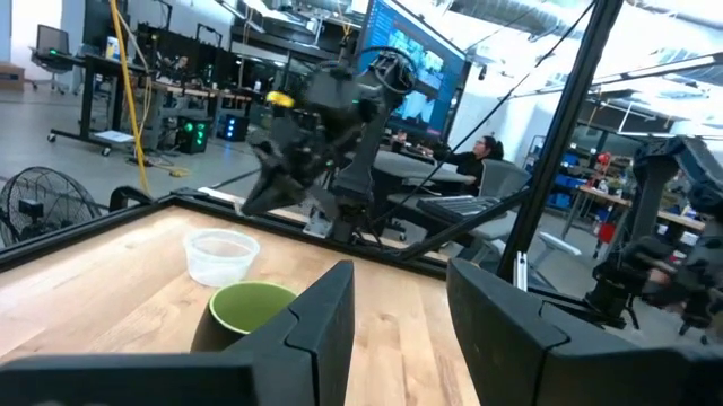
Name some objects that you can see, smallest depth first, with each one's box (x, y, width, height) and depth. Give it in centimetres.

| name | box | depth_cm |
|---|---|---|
| green cup | [191, 282, 106, 70] | 33.7 |
| clear plastic container | [184, 229, 76, 59] | 49.5 |
| black keyboard | [417, 195, 82, 28] | 102.6 |
| black fan | [0, 167, 101, 79] | 139.9 |
| black desk | [47, 54, 99, 102] | 339.4 |
| large monitor | [82, 0, 48, 54] | 367.5 |
| gray office chair | [31, 25, 42, 70] | 382.4 |
| black computer tower | [175, 117, 37, 38] | 397.0 |

